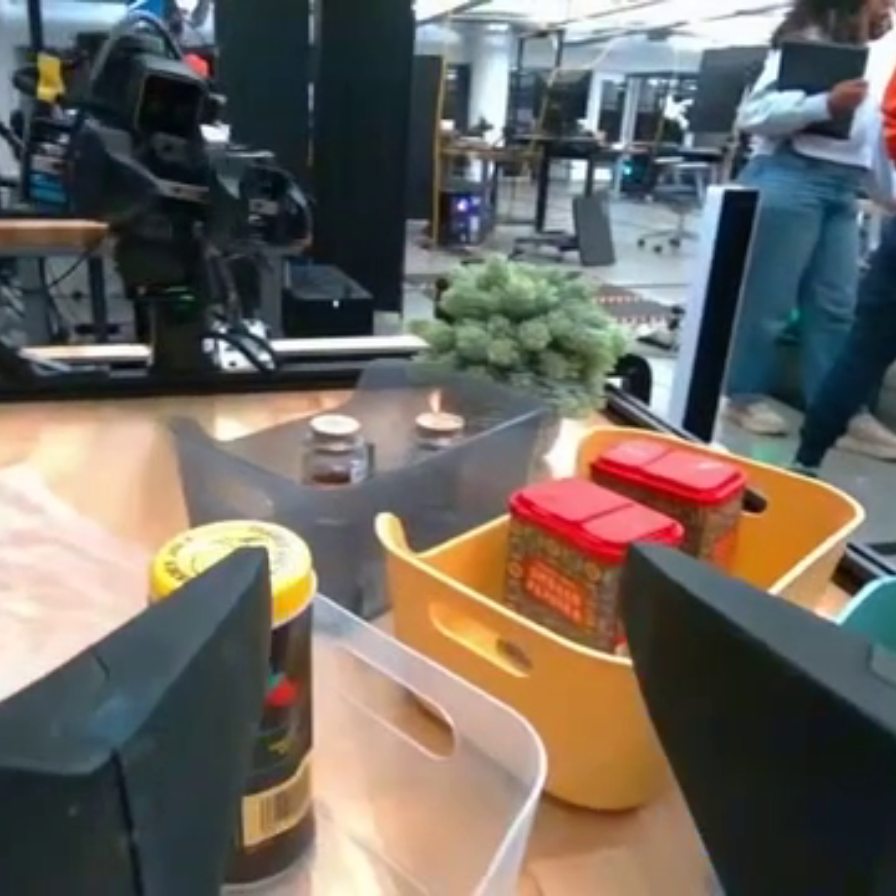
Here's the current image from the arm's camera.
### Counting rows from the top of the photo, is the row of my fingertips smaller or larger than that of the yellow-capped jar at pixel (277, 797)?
smaller

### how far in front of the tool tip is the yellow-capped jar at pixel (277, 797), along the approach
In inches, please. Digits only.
4.1

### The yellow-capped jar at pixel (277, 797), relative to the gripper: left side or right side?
left

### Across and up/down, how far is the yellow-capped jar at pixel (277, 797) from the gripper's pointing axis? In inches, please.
1.5 left, then 5.5 down

